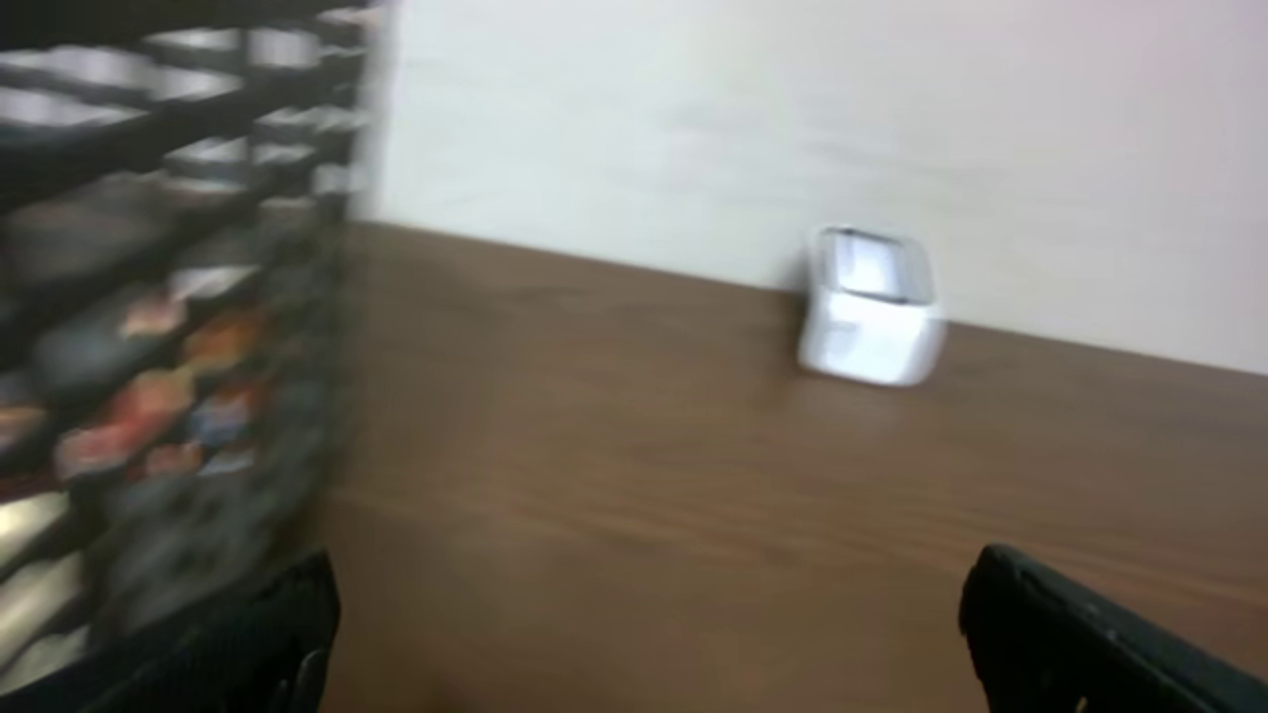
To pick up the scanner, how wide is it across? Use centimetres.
10.4 centimeters
